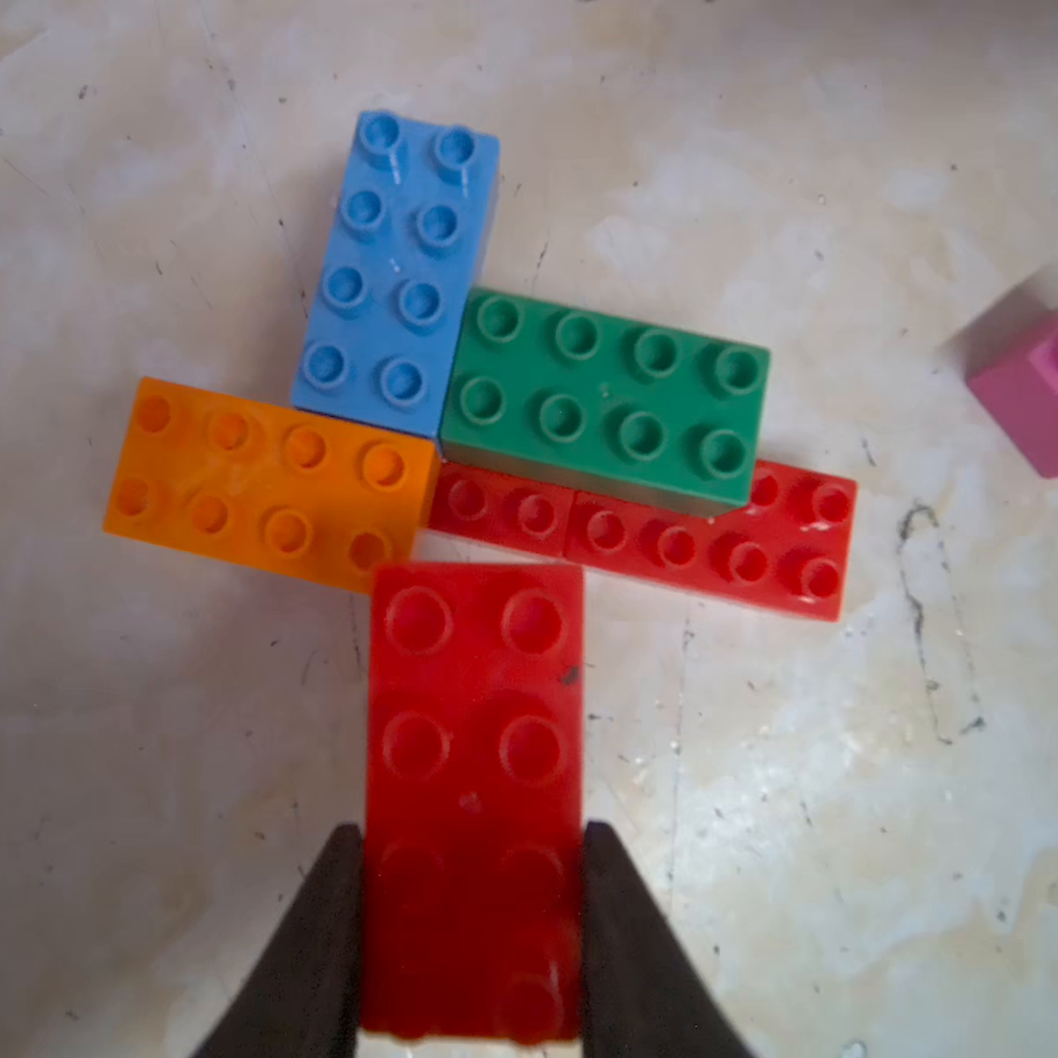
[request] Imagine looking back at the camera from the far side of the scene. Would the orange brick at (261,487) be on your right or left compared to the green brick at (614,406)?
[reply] Right
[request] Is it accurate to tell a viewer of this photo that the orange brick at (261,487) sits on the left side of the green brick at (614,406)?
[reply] Yes
